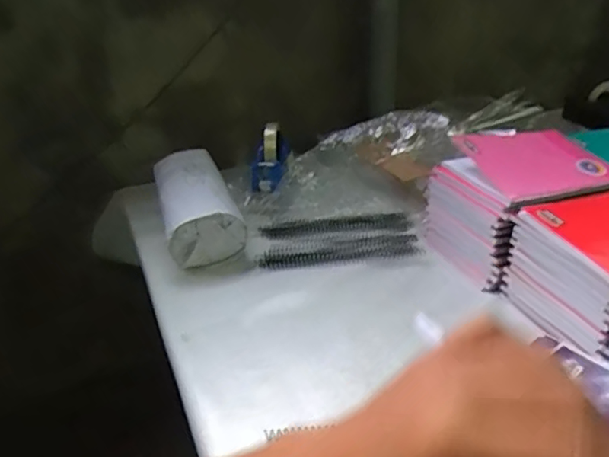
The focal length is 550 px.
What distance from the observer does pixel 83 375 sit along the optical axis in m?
1.205

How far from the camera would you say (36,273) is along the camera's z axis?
1.237 meters

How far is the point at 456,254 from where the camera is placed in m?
0.776

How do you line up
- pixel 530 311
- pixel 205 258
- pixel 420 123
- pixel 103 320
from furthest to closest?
pixel 103 320
pixel 420 123
pixel 205 258
pixel 530 311

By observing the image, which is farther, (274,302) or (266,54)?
(266,54)

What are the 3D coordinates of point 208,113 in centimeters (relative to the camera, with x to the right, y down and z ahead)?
(-20.3, -24.2, 115.6)

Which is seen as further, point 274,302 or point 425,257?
point 425,257

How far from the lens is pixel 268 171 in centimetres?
90.6

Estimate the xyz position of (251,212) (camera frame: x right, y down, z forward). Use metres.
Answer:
(-0.082, -0.025, 0.850)

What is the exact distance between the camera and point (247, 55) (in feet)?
3.663

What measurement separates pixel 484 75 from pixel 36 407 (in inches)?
49.34

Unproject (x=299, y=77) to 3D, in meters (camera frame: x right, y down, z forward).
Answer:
(-0.012, -0.368, 1.332)

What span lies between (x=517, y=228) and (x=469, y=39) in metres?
0.748

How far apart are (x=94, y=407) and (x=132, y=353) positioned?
15.1cm

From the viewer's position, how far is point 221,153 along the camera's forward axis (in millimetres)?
1328

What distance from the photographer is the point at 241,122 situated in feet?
4.272

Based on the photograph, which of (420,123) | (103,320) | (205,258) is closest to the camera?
(205,258)

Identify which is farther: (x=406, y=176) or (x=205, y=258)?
(x=406, y=176)

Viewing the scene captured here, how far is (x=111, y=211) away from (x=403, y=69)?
68.4 centimetres

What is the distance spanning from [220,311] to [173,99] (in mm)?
484

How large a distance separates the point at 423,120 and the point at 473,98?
0.494 meters

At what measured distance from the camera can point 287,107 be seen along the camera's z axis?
1380mm

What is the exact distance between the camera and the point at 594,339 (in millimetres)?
570
